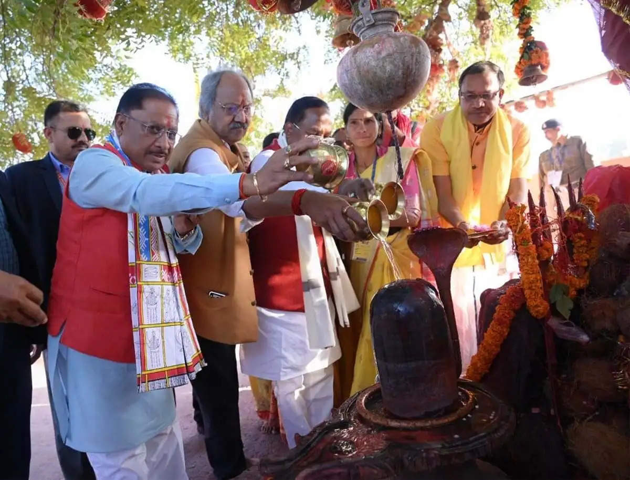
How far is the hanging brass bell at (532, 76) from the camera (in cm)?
497.7
